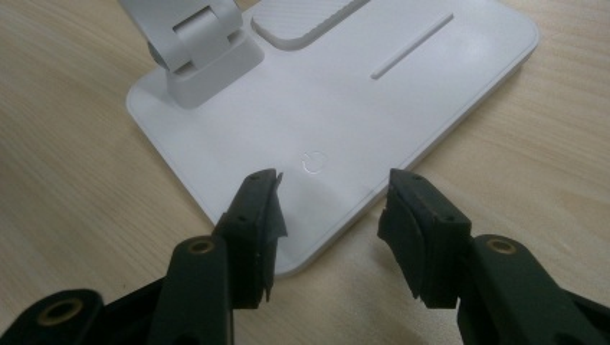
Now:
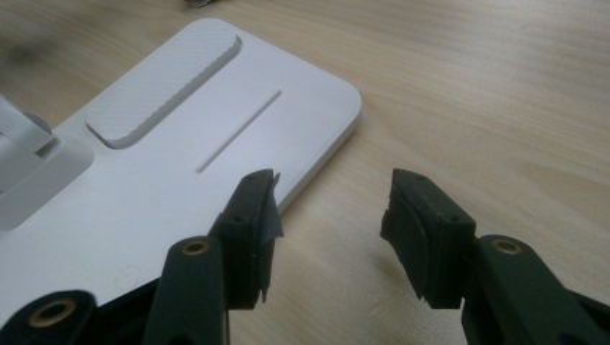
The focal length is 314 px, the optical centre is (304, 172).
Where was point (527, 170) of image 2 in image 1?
[559, 197]
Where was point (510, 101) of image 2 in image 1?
[538, 118]
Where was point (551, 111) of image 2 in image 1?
[585, 131]
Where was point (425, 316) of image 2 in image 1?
out of view
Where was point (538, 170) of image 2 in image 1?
[572, 198]
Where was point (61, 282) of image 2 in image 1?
hidden
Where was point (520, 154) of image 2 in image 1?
[551, 179]
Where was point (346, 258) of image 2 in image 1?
[361, 292]
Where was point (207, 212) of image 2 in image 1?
hidden
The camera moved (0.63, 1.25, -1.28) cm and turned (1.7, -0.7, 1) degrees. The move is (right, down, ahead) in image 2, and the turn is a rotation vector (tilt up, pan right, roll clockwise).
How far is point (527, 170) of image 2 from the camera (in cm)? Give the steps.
Same point in image 1: (559, 197)
Lens distortion: small
Corrected for the turn = (559, 197) rotated by (-1.7, 0.7, -1) degrees = (567, 202)
Shift in x = 567 - 527 = 40 px
Pixels from centre = 567 - 304 = 263 px
Depth = (focal length * move right - pixels from centre * move ahead) / shift = (314 * 0.63 - 263 * (-1.28)) / 40 = (197.82 - (-336.64)) / 40 = 534.46 / 40 = 13.4 cm
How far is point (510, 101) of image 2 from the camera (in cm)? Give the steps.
Same point in image 1: (538, 118)
Lens distortion: small
Corrected for the turn = (538, 118) rotated by (-1.7, 0.7, -1) degrees = (542, 123)
Shift in x = 542 - 510 = 32 px
Pixels from centre = 542 - 304 = 238 px
Depth = (focal length * move right - pixels from centre * move ahead) / shift = (314 * 0.63 - 238 * (-1.28)) / 32 = (197.82 - (-304.64)) / 32 = 502.46 / 32 = 15.7 cm
